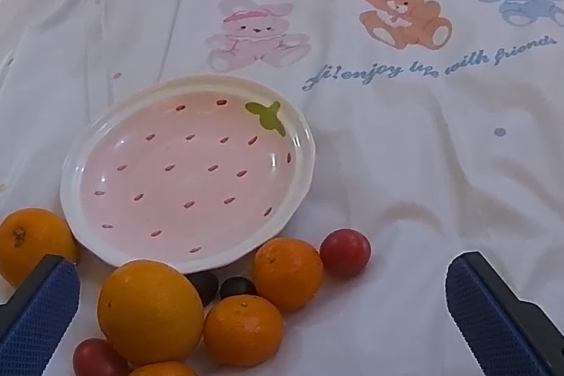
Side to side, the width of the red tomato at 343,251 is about 3.0 centimeters.
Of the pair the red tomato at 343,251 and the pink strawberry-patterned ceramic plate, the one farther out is the pink strawberry-patterned ceramic plate.
